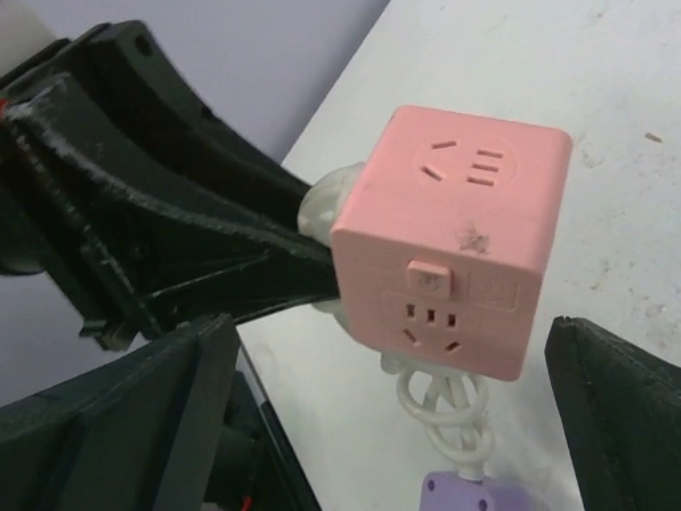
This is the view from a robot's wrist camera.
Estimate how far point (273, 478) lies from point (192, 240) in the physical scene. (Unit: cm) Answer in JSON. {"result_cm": 32.2}
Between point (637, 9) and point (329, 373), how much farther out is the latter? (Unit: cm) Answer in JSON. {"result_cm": 10.1}
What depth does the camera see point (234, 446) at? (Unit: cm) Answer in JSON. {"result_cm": 47.6}
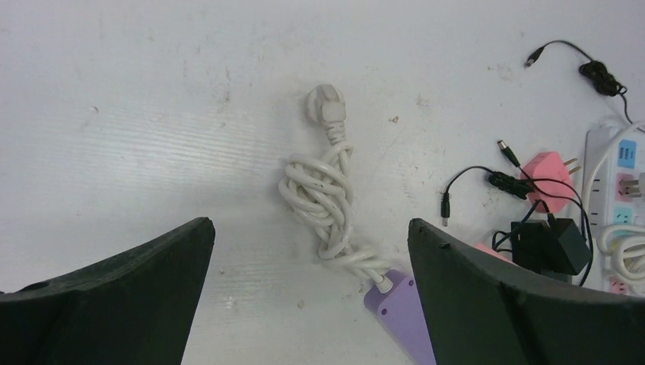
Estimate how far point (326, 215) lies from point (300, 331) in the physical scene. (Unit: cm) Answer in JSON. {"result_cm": 11.5}
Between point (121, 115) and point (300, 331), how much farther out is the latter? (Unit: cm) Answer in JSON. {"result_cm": 4.9}
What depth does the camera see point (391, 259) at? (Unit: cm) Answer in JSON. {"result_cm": 32.8}
